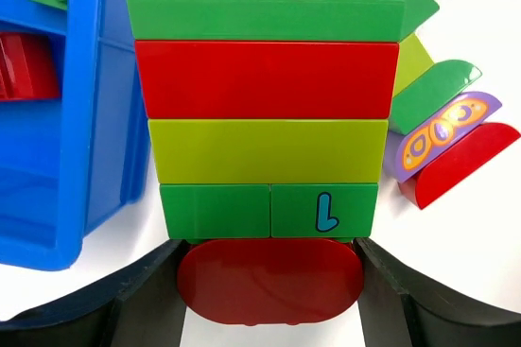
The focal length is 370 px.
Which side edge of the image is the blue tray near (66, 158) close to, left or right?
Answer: left
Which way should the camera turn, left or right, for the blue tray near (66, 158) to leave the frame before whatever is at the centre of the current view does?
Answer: right
